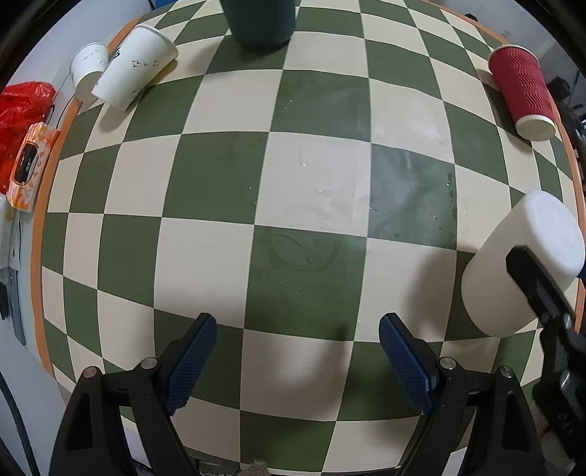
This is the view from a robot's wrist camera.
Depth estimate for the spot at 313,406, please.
14.3 centimeters

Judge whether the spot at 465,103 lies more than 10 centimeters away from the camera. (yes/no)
yes

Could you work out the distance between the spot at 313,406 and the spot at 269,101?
24.7 centimeters

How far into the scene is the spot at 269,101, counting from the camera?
17.0 centimeters

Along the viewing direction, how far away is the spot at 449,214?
15.4 centimeters

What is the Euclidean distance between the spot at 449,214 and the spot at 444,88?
14.4 centimeters

